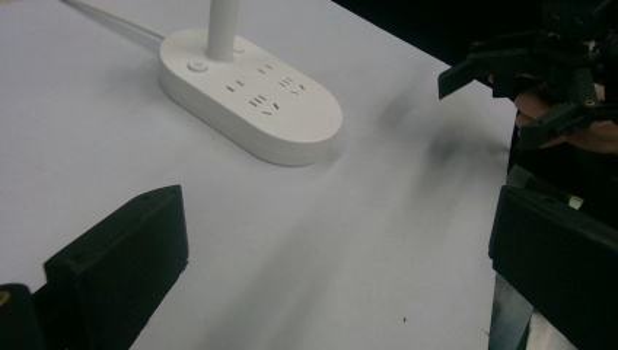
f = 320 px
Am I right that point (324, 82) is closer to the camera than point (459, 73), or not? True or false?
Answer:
False.
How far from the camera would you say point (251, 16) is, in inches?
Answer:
16.4
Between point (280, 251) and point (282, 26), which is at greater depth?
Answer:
point (282, 26)
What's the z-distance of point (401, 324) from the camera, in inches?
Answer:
8.4
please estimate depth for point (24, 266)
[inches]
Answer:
6.7
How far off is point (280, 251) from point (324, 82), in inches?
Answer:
8.7
